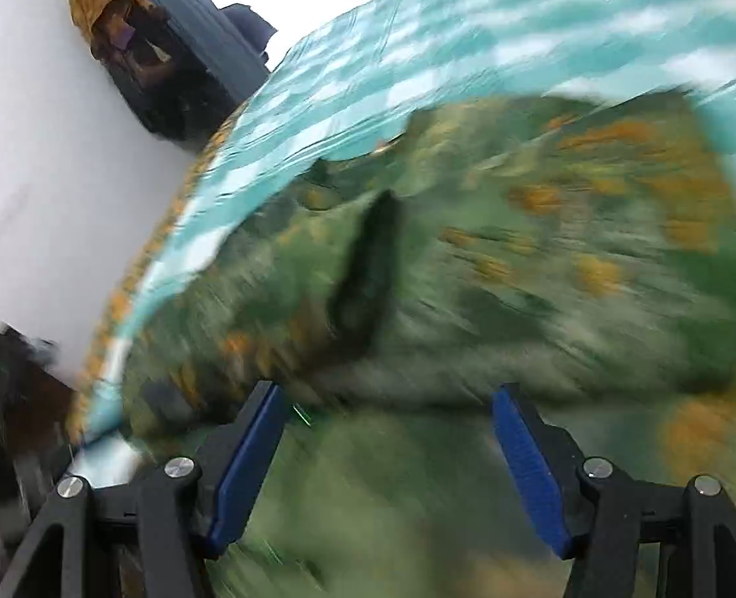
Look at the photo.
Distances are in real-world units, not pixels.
| distance between the point at (594,300) and the point at (631,154) | 10.1 centimetres. |
| the point at (606,584) depth | 4.3 centimetres. |
| measured distance the point at (389,201) to the point at (543,240) | 13.3 centimetres. |
| farther target (the point at (631,154), the point at (594,300)) | The point at (631,154). |
| the point at (57,199) → the point at (488,401) length | 210.7 centimetres. |
| deeper of the point at (488,401) and the point at (389,201) | The point at (389,201). |
| the point at (57,199) range from camera | 147.0 centimetres. |
